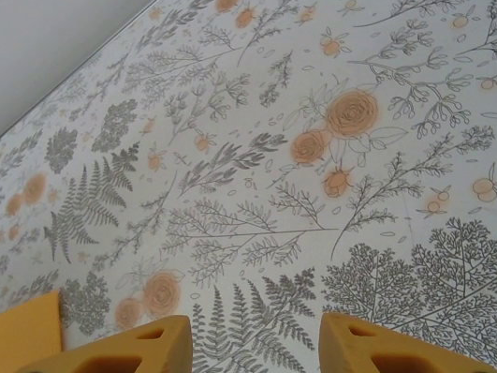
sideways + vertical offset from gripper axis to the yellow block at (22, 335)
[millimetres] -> left: 242 mm; down: 224 mm
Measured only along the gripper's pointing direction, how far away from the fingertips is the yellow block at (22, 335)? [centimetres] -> 21.1 cm
